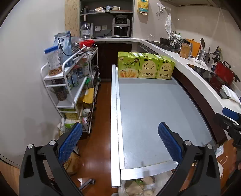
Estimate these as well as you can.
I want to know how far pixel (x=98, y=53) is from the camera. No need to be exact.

135 centimetres.

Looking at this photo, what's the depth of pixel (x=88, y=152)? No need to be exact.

80 centimetres.

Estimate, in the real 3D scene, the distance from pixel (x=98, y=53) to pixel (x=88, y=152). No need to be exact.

139 centimetres.

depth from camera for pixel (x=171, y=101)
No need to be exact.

35 centimetres.

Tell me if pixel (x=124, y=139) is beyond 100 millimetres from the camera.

Yes.

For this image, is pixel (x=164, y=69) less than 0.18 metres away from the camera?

No.

